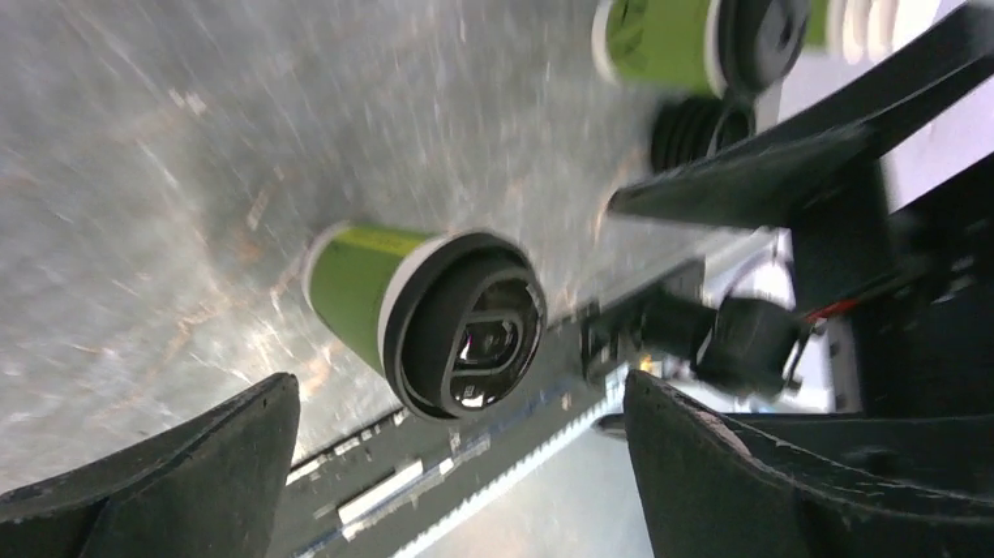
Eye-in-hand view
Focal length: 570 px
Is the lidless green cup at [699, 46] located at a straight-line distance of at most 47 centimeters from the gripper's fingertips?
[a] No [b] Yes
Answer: [b]
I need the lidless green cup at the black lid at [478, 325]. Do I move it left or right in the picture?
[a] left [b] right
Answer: [a]
